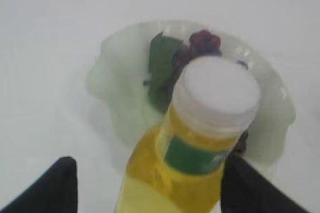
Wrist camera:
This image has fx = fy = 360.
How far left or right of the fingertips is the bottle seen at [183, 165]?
Right: 0.020 meters.
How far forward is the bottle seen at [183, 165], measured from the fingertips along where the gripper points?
0.069 meters.
